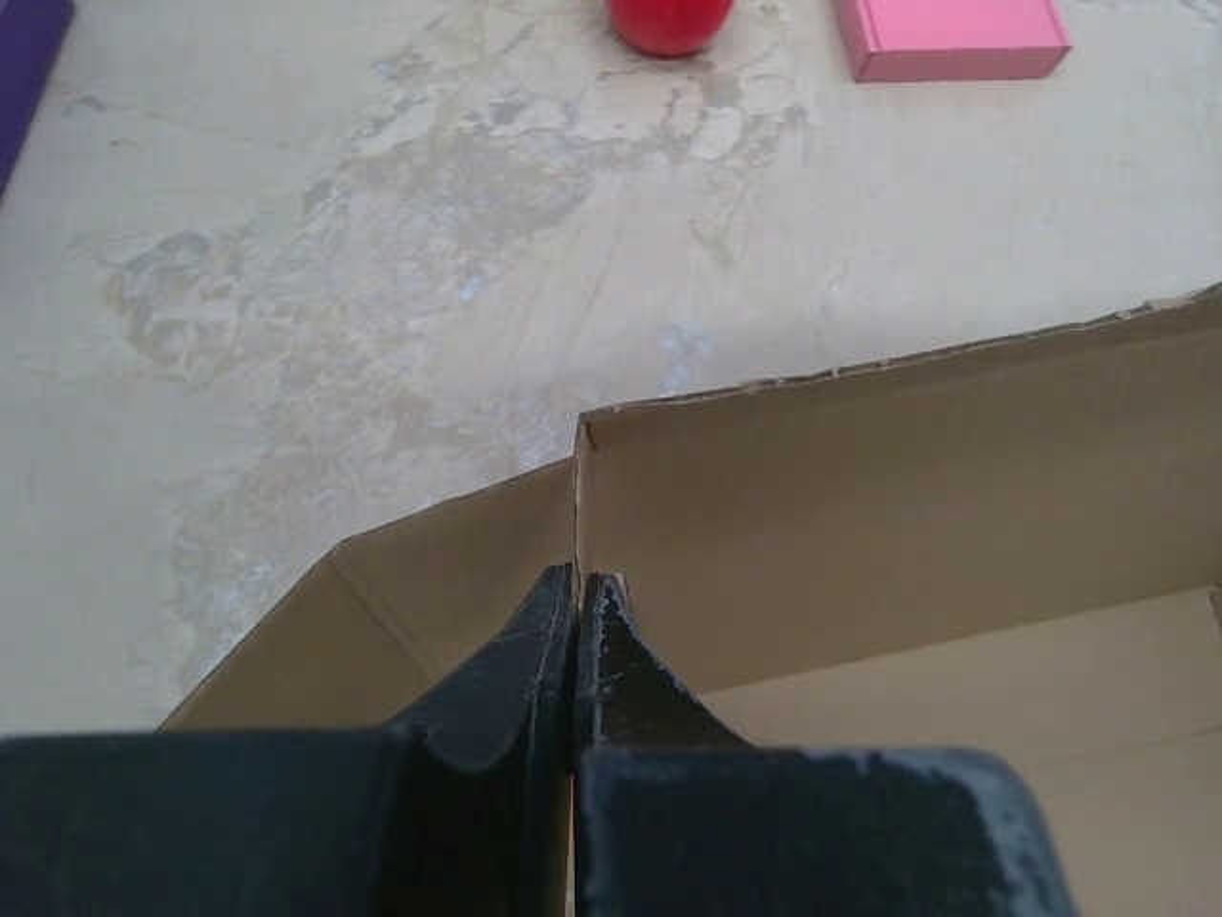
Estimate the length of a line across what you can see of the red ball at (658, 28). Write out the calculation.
Real size: about 5.8 cm
Edge pixels: (615, 28), (718, 28)
Apparent size = 718 - 615 = 103 px
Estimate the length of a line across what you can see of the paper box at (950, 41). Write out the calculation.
Real size: about 13.3 cm
Edge pixels: (844, 41), (1068, 41)
Apparent size = 1068 - 844 = 224 px
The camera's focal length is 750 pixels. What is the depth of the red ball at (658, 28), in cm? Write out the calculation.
Distance from the camera = focal length * real size / apparent size = 750 * 5.8 / 103 = 42.2 cm
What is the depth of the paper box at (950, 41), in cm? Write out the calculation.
Distance from the camera = focal length * real size / apparent size = 750 * 13.3 / 224 = 44.5 cm
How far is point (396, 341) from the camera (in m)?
0.368
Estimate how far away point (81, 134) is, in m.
0.385
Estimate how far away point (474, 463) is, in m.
0.354
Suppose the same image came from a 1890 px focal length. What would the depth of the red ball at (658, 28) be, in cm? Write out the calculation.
Distance from the camera = focal length * real size / apparent size = 1890 * 5.8 / 103 = 106.4 cm
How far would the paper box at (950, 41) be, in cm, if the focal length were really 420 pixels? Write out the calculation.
Distance from the camera = focal length * real size / apparent size = 420 * 13.3 / 224 = 24.9 cm
